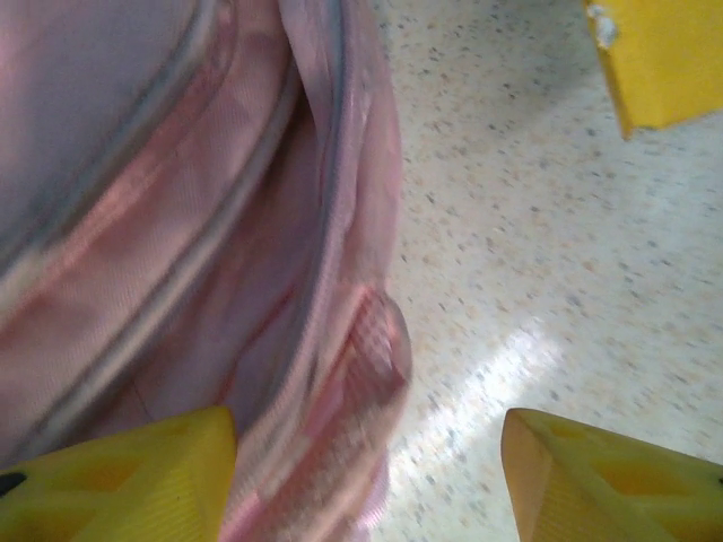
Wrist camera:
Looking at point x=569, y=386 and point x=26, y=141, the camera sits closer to point x=26, y=141.
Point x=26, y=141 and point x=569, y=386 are 0.201 m apart.
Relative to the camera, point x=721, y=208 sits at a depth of 0.204 m.
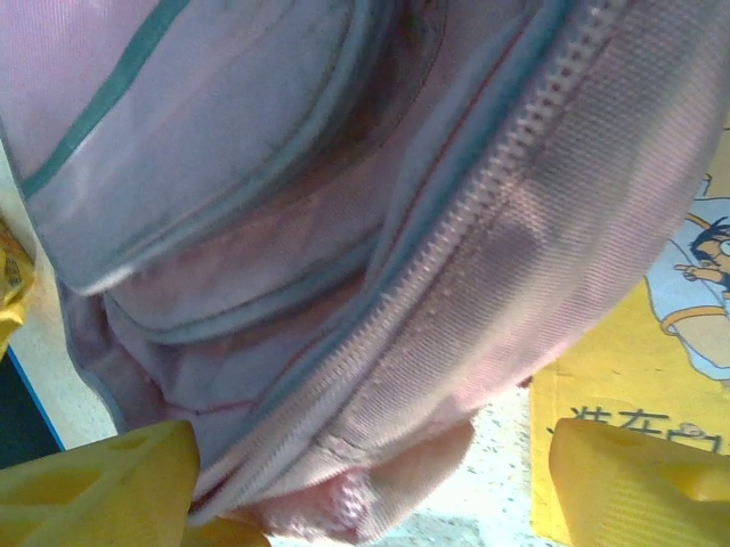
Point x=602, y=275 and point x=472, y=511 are 0.170 m apart.
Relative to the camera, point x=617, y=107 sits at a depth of 0.065 m.
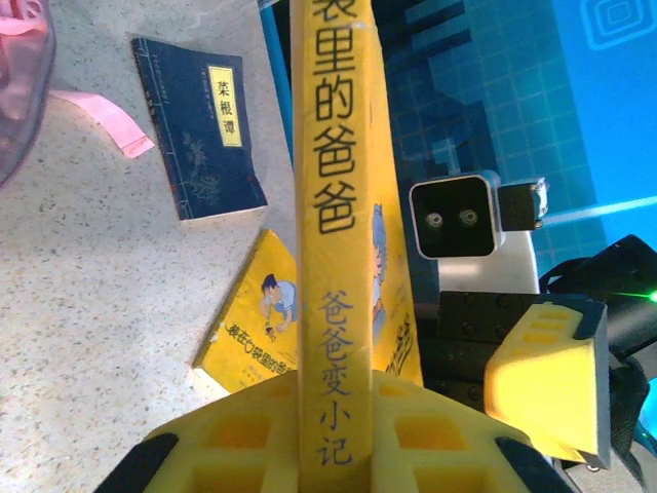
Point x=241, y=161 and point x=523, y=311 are 0.384 m apart.
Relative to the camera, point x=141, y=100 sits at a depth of 0.386 m.
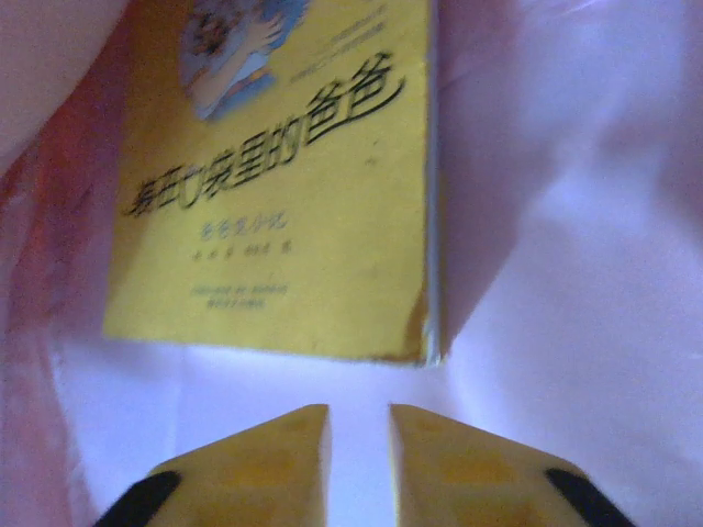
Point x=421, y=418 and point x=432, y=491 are 0.023 m apart.
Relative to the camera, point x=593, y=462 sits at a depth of 0.114 m.
